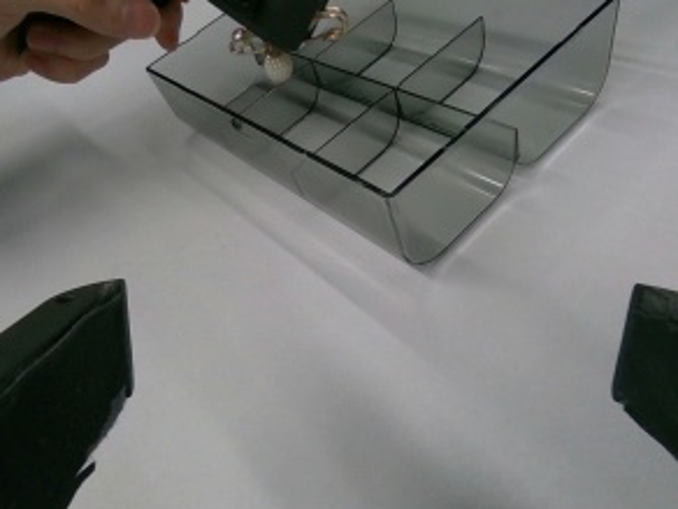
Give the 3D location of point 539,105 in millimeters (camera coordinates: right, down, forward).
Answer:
(72, -54, 184)

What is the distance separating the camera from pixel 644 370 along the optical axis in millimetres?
79

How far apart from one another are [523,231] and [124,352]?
0.15 m

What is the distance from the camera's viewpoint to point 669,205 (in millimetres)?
176

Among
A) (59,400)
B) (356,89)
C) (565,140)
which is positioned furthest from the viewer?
(356,89)

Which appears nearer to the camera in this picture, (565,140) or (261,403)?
(261,403)

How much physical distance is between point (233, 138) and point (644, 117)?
0.17 meters

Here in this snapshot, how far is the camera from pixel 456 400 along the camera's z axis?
0.506ft

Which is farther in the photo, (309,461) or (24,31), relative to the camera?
(24,31)

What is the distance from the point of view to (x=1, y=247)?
0.28 metres

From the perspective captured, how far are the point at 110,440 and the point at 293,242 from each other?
0.338ft

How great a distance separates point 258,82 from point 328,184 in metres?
0.16

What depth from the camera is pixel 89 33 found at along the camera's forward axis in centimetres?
21.5

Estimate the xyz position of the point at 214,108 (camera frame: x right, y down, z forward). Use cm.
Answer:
(-5.4, -6.3, 21.6)

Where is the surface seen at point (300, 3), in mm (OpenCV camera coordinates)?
(-14, -90, 181)

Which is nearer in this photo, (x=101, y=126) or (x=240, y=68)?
(x=240, y=68)

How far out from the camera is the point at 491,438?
5.70 inches

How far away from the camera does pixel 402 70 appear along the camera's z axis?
0.27 metres

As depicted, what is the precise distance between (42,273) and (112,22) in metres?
0.14

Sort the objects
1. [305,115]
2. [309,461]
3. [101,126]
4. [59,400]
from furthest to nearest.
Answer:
[101,126] → [305,115] → [309,461] → [59,400]

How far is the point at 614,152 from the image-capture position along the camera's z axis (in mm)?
198

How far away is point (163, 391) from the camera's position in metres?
0.19

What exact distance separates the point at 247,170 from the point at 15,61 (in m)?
0.12
